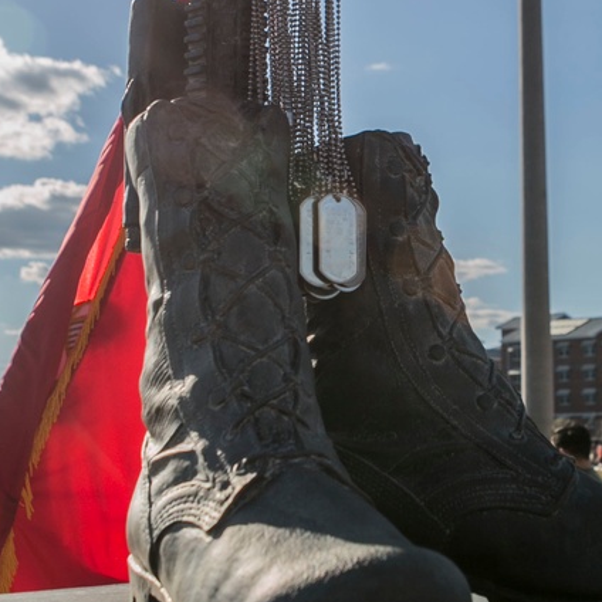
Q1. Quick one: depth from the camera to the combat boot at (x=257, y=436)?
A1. 28.1 inches

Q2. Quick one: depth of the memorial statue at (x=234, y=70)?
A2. 36.9 inches

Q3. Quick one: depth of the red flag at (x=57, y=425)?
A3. 70.2 inches

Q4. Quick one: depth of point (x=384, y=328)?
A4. 33.2 inches

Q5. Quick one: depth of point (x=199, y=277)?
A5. 30.8 inches

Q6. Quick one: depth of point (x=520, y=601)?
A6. 31.0 inches

